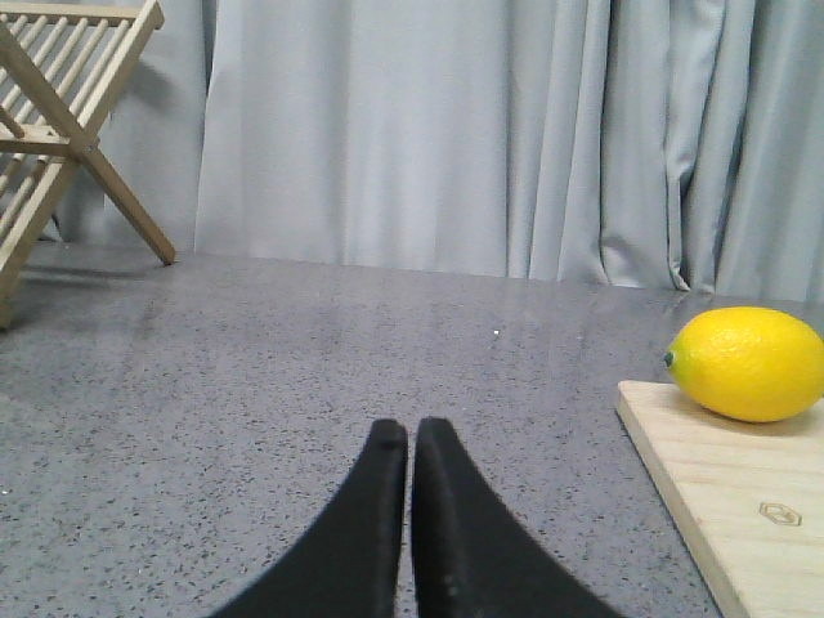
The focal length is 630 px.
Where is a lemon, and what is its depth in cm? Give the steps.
Pixel: (748, 361)
Opposite edges: (744, 307), (744, 420)
Size in pixels = 420 - 307 = 113 px
Real size ≈ 6.3 cm
Distance = focal length × real size / size in pixels = 630 × 6.3 / 113 = 35.1 cm
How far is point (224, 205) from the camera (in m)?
0.74
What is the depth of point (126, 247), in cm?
76.6
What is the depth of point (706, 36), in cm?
64.3
